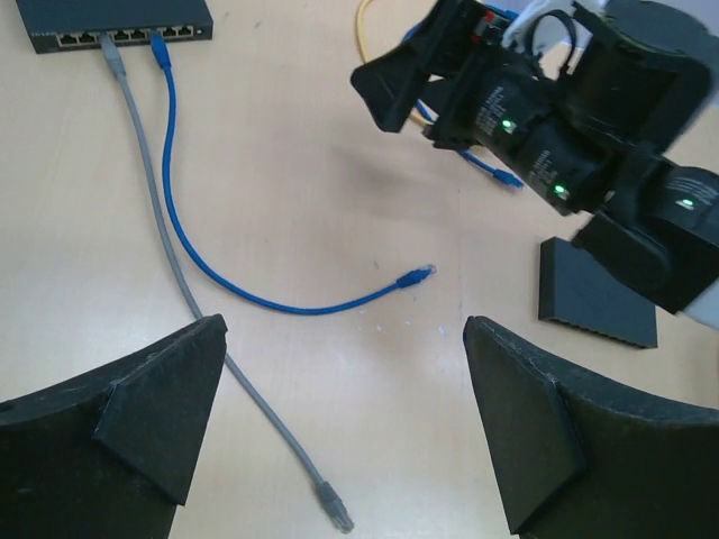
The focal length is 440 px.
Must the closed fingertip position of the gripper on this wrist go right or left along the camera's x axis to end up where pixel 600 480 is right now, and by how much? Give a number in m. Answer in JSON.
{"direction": "right", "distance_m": 0.043}

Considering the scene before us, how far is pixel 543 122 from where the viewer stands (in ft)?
0.92

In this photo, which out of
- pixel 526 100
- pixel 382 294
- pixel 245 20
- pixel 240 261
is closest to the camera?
pixel 526 100

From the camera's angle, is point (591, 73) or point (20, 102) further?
point (20, 102)

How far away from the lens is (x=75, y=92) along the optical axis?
387 millimetres

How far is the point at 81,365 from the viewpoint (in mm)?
335

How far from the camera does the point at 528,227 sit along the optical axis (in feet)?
1.73

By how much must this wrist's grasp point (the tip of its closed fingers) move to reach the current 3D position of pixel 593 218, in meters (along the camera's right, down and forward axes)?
(0.145, -0.051, 0.113)

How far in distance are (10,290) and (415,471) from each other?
36.6cm

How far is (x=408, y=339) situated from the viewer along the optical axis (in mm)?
435

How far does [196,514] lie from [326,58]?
1.520ft

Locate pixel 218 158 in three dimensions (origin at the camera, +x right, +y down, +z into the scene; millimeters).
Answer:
(-137, -111, 416)

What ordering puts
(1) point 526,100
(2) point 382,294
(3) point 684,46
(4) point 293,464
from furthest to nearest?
(2) point 382,294 > (4) point 293,464 > (1) point 526,100 > (3) point 684,46

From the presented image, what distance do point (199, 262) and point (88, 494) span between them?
320mm

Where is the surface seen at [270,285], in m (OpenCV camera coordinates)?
(-0.084, 0.009, 0.402)

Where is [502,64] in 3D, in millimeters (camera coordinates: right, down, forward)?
(95, -143, 294)

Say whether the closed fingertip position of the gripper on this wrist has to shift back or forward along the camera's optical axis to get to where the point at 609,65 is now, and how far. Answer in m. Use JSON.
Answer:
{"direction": "forward", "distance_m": 0.074}

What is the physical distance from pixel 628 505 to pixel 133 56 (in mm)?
498

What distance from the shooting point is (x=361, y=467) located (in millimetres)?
387

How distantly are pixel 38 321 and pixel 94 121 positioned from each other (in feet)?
0.59

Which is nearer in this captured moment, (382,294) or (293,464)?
(293,464)

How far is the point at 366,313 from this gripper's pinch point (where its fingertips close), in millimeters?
279

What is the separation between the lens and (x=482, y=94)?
301mm

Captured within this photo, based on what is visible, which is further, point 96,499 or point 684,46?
point 684,46

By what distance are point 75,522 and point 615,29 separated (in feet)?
0.91

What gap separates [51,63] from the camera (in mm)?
386

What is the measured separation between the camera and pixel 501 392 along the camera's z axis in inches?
4.53
